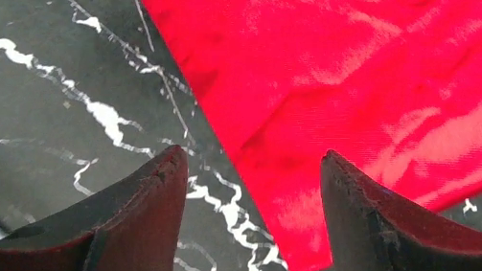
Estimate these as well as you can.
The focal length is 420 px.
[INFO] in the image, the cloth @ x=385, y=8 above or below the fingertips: above
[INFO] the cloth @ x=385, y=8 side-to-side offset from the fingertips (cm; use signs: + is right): +7.0
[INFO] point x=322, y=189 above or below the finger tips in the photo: below
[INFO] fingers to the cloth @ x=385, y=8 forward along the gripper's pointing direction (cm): 9.7
